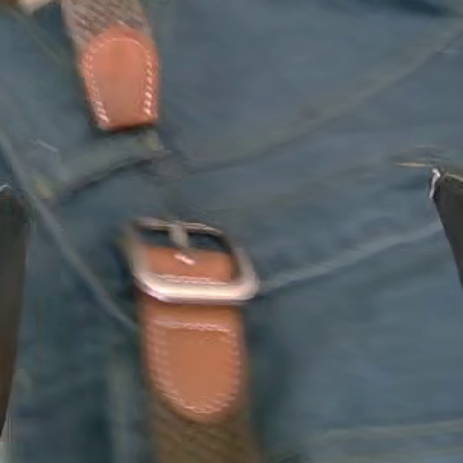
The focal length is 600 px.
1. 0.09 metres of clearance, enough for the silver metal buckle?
yes
